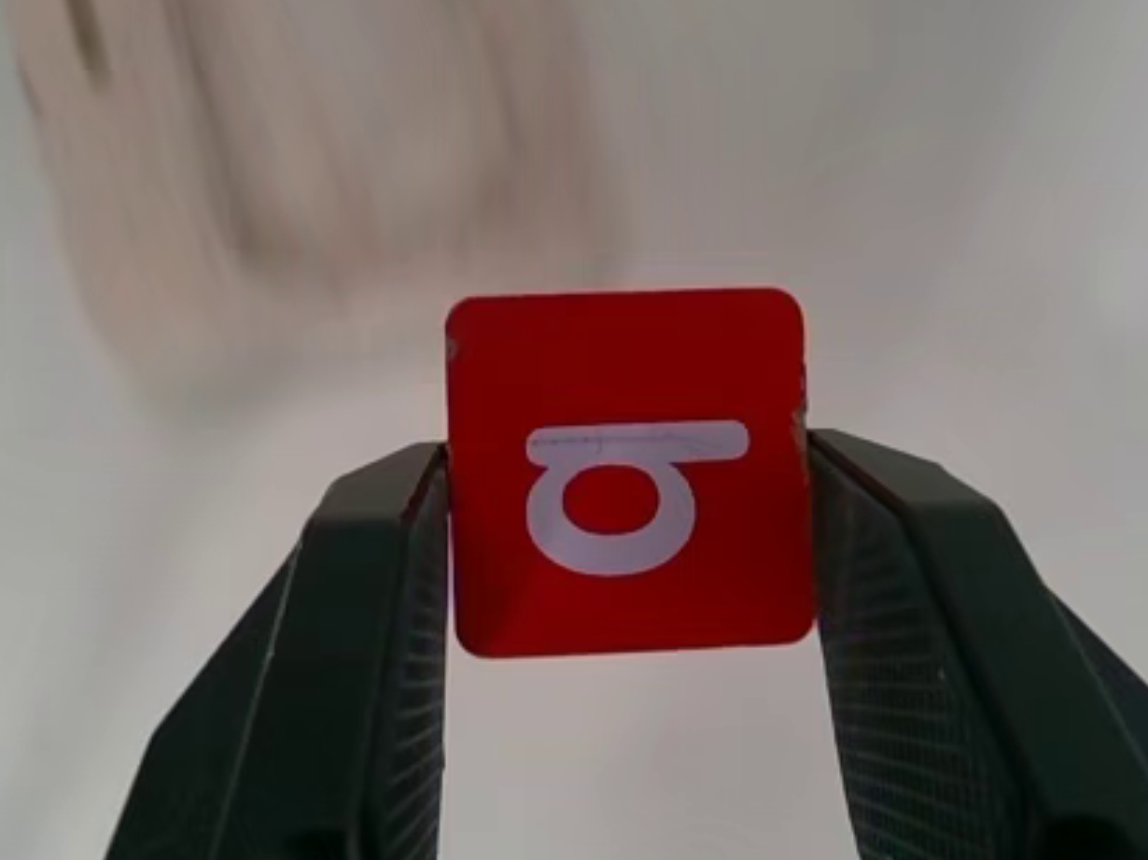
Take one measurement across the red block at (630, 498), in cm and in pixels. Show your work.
True span: about 3.0 cm
Opposite edges: (620, 294), (638, 647)
Span in the image = sqrt((638 - 620)^2 + (647 - 294)^2) = 353 px
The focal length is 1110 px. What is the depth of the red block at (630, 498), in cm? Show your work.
Depth = focal length * true span / span in the image = 1110 * 3.0 / 353 = 9.4 cm
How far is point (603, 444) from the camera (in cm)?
9.6
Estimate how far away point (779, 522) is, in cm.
9.6
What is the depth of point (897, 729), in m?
0.07
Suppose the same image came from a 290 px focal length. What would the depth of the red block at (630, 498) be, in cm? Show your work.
Depth = focal length * true span / span in the image = 290 * 3.0 / 353 = 2.5 cm
